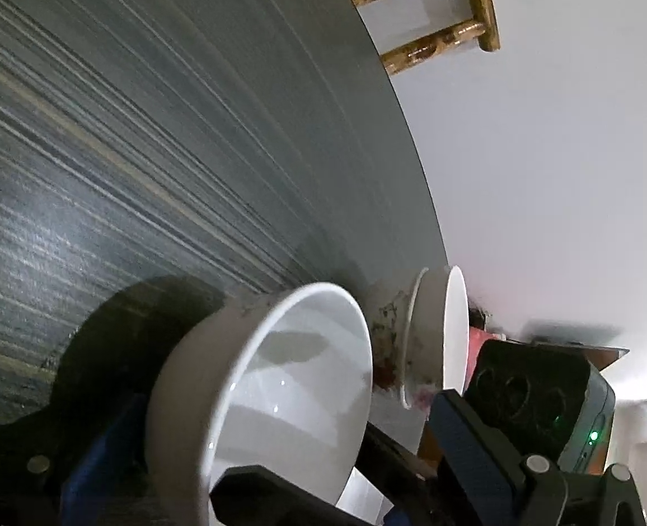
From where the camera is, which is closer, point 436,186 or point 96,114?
point 96,114

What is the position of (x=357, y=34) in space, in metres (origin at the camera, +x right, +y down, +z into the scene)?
(0.045, -0.263, 0.333)

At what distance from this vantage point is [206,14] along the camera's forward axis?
0.159m

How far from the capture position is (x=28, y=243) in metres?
0.096

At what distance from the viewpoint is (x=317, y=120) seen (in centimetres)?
27.2

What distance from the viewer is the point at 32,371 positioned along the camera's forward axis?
96 millimetres

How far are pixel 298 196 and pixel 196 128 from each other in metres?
0.104

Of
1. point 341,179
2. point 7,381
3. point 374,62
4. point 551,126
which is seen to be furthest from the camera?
point 551,126

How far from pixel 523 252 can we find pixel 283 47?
1.005 m

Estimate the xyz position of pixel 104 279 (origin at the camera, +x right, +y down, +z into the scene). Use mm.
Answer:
(-96, 6, 129)

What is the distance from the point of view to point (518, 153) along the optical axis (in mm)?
657

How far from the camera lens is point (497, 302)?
4.290 feet

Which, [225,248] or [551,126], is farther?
[551,126]

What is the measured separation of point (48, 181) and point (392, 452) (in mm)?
190

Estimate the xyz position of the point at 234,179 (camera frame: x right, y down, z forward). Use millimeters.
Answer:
(-52, -51, 197)

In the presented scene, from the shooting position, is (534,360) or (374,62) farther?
(374,62)

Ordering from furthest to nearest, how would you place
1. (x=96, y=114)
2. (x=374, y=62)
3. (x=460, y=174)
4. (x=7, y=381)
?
1. (x=460, y=174)
2. (x=374, y=62)
3. (x=96, y=114)
4. (x=7, y=381)

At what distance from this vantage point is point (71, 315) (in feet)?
0.374

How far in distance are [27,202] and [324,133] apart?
238 millimetres

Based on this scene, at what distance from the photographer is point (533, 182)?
71.4 cm

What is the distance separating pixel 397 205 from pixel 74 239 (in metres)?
0.408

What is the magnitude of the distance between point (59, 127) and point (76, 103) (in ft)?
0.044

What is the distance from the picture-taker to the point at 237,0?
0.582ft
